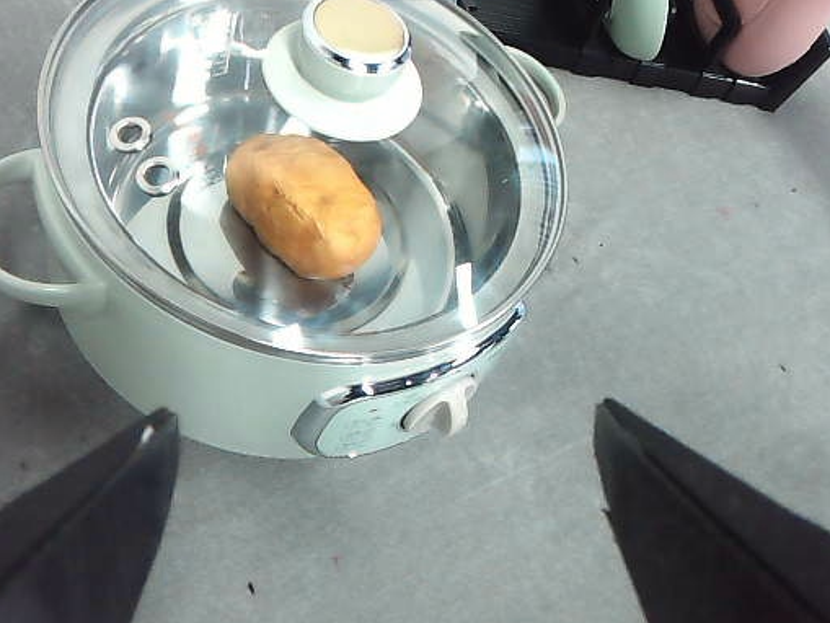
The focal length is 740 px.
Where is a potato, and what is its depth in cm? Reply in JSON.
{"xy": [299, 193], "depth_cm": 36.9}
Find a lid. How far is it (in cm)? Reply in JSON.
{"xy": [157, 67], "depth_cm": 37.8}
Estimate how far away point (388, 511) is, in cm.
39.9
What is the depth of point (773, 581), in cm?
7.7
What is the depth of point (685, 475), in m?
0.099
